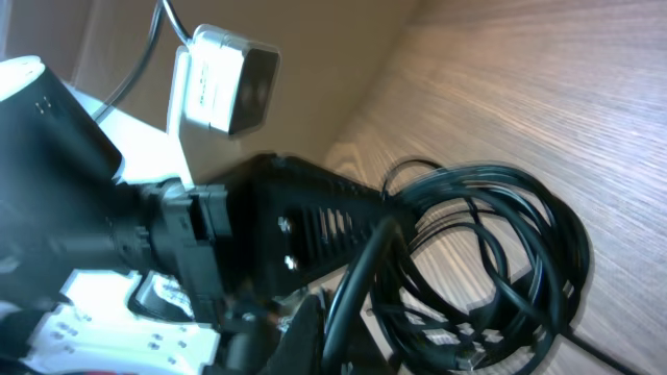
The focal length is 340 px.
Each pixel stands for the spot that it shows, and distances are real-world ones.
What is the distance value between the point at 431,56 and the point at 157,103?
629 millimetres

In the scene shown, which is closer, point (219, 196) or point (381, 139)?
point (219, 196)

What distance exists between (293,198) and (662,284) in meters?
0.232

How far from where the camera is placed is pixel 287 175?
0.162 meters

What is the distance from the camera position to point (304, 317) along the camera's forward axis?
76mm

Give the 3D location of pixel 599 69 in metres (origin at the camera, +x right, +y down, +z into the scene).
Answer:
(0.240, -0.105, 0.298)

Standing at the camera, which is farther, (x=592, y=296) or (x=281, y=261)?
(x=592, y=296)

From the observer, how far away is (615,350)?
21.1 cm

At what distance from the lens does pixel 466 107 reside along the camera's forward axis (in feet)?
1.457

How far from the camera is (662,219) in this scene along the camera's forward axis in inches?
8.54

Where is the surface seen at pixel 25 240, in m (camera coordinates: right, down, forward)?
(-0.162, 0.028, 0.178)

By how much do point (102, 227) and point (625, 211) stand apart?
33.3 cm

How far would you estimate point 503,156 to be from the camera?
0.354m

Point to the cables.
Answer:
(490, 260)

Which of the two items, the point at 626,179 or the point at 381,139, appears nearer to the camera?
the point at 626,179

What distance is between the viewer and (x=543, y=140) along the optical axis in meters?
0.320

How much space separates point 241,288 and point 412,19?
2.453ft

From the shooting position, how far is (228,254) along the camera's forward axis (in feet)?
0.493
